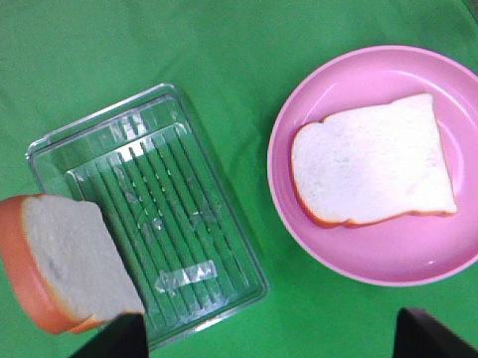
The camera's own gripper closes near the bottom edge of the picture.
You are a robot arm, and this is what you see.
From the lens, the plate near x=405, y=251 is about 43 centimeters away.
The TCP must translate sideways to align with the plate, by 12 centimeters to the right.
